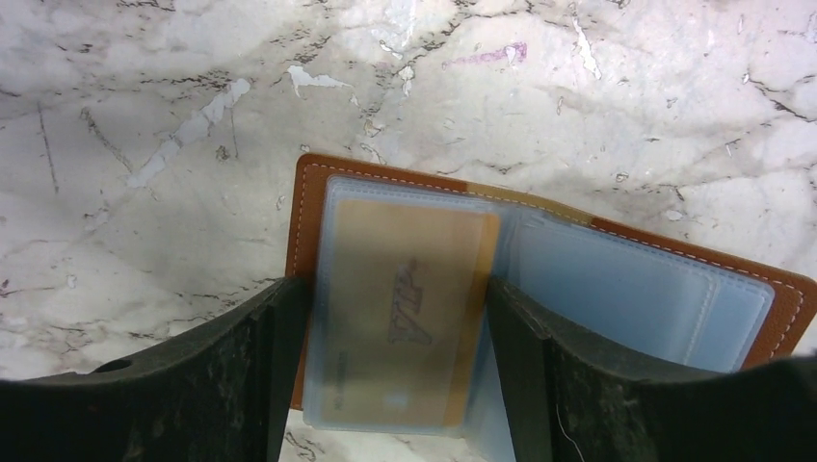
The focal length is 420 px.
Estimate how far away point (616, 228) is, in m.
0.144
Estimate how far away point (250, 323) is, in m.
0.099
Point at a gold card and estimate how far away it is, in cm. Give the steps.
Position in the image: (412, 250)
Opposite edges: (327, 309), (480, 326)
Size in pixels = sqrt((480 - 327)**2 + (326 - 309)**2) = 154 px
Actual size ~ 5.6 cm
Distance = focal length * actual size / size in pixels = 420 * 5.6 / 154 = 15.3 cm
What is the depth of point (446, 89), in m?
0.134
